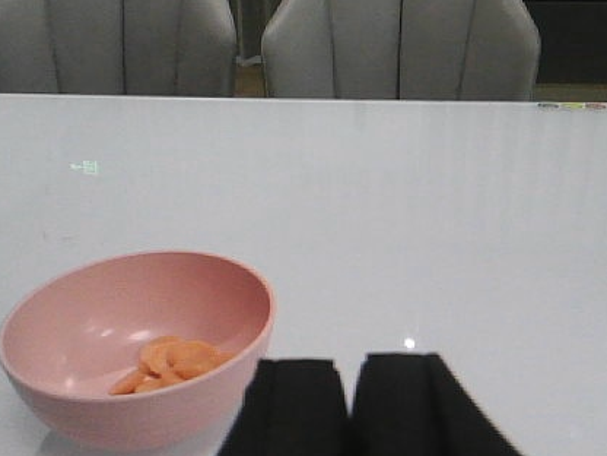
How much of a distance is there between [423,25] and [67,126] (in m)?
0.718

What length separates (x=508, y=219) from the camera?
0.596 m

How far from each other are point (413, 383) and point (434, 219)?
1.628 feet

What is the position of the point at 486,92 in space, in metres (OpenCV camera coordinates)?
(0.323, -0.238, 1.251)

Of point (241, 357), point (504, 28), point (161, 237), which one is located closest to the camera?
point (241, 357)

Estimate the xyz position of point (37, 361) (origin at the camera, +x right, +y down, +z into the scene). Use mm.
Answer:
(-144, 72, 398)

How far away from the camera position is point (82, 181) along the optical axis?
69.0 centimetres

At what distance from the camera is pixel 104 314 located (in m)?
0.437

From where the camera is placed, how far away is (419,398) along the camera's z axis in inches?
4.28

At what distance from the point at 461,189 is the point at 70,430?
0.423m

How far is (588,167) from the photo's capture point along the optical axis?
69.8cm

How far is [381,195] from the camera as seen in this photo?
647mm

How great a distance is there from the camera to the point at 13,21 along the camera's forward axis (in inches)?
52.20

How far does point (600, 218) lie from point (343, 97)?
79.7 cm

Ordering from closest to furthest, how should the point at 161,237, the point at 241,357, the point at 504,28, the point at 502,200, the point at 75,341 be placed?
1. the point at 241,357
2. the point at 75,341
3. the point at 161,237
4. the point at 502,200
5. the point at 504,28

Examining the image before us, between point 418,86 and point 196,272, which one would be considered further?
point 418,86

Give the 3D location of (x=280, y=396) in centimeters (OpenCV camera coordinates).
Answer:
(-0.3, 2.5, 10.7)

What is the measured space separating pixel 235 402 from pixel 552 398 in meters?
0.175

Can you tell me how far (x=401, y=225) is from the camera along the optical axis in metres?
0.592

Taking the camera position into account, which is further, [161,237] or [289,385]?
[161,237]

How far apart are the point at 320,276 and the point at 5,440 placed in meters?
0.228

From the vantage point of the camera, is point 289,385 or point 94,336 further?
point 94,336

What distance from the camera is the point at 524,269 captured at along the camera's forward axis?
0.524m
